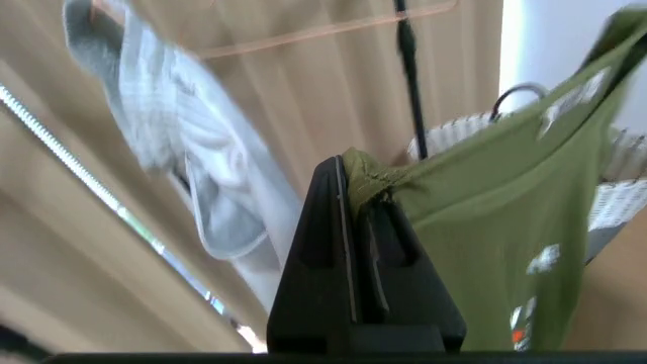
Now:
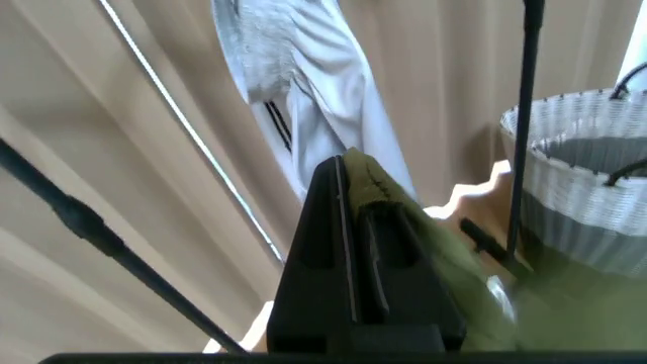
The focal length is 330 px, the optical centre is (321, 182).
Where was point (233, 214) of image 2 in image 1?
[161, 276]
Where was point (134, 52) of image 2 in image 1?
[29, 128]
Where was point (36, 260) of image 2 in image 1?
out of view
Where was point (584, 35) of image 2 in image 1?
[463, 70]
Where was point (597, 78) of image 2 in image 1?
[482, 102]
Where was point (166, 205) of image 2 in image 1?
[84, 279]
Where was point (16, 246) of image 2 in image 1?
out of view
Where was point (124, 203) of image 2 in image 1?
[32, 286]
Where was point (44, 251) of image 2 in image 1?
out of view
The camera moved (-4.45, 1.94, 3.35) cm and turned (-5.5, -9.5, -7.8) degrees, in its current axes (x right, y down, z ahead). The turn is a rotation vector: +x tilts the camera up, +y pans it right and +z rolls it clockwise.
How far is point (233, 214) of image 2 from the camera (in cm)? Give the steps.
In image 1: (161, 276)
Lens distortion: small
With the camera's turn undone = (161, 276) rotated by (5.5, 9.5, 7.8) degrees = (218, 221)
Parallax in x = 218 - 233 = -15 px
Pixels from centre = 218 - 321 = -103 px
Depth = (focal length * move right - pixels from centre * move ahead) / parallax = (330 * (-4.45) - (-103) * 3.35) / (-15) = (-1468.5 - (-345.05)) / (-15) = -1123.45 / (-15) = 74.9 cm
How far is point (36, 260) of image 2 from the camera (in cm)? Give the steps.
In image 1: out of view, so can't triangulate
Depth by eye ≈ 60.1 cm
